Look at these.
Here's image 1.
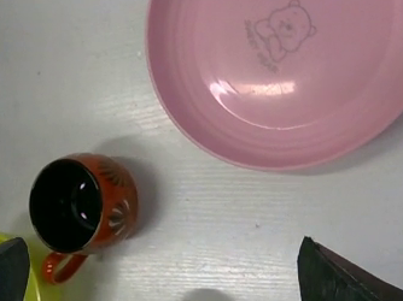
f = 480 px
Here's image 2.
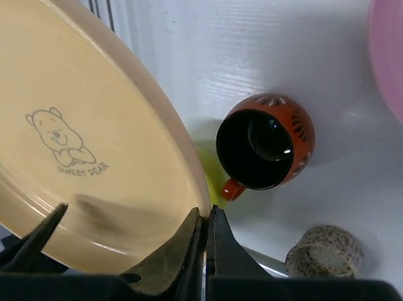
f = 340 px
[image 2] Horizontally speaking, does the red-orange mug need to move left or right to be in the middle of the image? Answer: Left.
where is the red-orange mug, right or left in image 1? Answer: Left.
